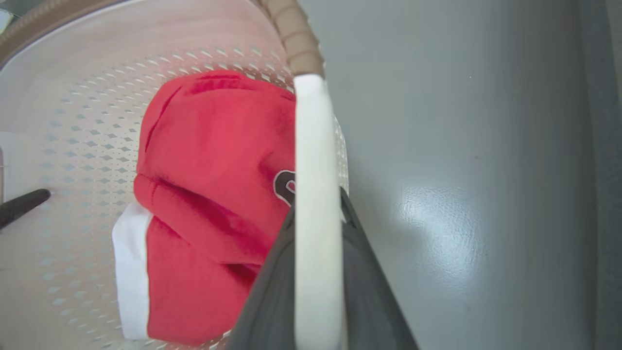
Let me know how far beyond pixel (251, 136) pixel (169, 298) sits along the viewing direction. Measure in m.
0.027 m
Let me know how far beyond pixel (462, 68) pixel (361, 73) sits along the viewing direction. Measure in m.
0.040 m
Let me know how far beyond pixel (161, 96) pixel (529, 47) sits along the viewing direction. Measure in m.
0.062 m
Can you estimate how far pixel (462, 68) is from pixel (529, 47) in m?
0.066 m
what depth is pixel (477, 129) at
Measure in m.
0.248 m
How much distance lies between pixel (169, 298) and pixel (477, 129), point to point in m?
0.320 m
